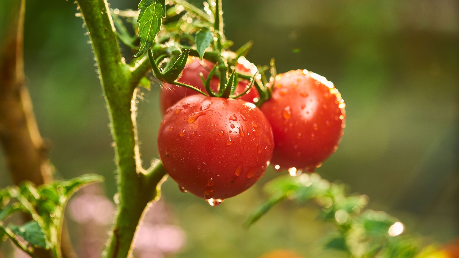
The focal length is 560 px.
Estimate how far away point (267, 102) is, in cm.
36.8
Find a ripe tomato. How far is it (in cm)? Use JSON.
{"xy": [215, 145], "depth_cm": 31.6}
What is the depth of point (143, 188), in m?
0.344
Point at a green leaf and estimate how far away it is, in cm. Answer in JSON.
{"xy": [76, 183], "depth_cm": 40.5}
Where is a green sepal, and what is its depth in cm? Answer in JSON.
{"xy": [176, 68], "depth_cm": 29.3}
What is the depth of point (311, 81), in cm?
38.2
